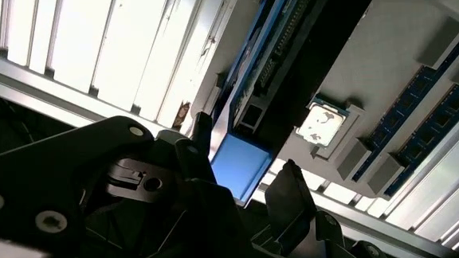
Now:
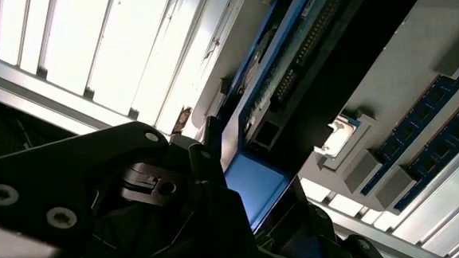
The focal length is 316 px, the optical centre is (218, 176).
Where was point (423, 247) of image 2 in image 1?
[416, 232]
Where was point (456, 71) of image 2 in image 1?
[436, 61]
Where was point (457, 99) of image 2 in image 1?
[441, 88]
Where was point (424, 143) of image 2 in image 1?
[411, 131]
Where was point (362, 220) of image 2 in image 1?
[356, 207]
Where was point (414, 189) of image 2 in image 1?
[403, 174]
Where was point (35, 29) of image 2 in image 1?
[43, 32]
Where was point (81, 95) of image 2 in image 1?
[86, 93]
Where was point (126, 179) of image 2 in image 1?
moved
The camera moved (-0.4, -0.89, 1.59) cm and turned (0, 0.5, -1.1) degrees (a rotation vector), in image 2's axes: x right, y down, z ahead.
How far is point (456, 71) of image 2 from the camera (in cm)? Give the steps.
Match in image 1: (436, 61)
Lens distortion: small
Without the rotation = (436, 61) rotated by (0, -0.5, 1.1) degrees = (434, 66)
Disparity in x = 434 − 456 = -22 px
Pixels from centre = 434 − 218 = 216 px
Depth = (focal length × move right − pixels from centre × move ahead) ÷ disparity = (316 × (-0.4) − 216 × 1.59) ÷ (-22) = (-126.4 − 343.44) ÷ (-22) = -469.84 ÷ (-22) = 21.4 cm
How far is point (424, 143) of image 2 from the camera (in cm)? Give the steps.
Match in image 1: (411, 131)
Lens distortion: small
Without the rotation = (411, 131) rotated by (0, -0.5, 1.1) degrees = (408, 135)
Disparity in x = 408 − 424 = -16 px
Pixels from centre = 408 − 218 = 190 px
Depth = (focal length × move right − pixels from centre × move ahead) ÷ disparity = (316 × (-0.4) − 190 × 1.59) ÷ (-16) = (-126.4 − 302.1) ÷ (-16) = -428.5 ÷ (-16) = 26.8 cm
